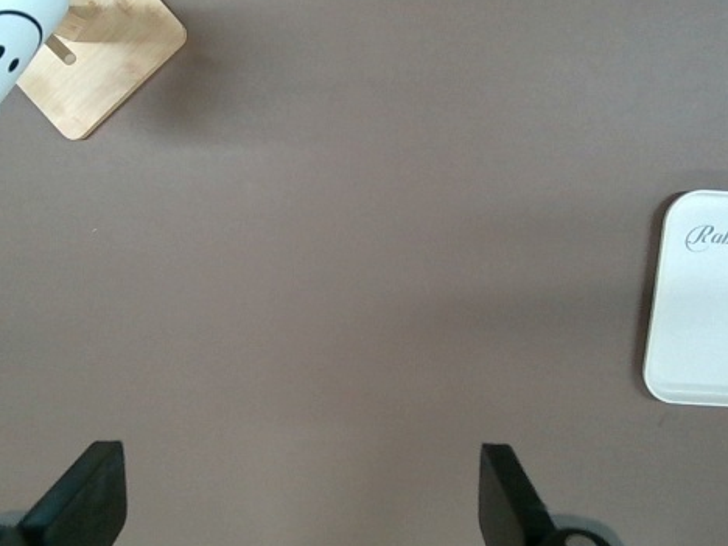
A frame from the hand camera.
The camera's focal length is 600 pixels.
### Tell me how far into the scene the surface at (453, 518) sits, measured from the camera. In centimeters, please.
67.1 cm

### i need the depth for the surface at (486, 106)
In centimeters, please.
58.9 cm

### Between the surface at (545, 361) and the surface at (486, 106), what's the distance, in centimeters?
26.9 cm

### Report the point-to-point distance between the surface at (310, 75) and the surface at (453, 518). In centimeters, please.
49.3 cm

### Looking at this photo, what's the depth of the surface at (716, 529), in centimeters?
67.8 cm

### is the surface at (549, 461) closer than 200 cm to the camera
Yes

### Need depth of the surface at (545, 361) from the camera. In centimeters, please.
63.9 cm

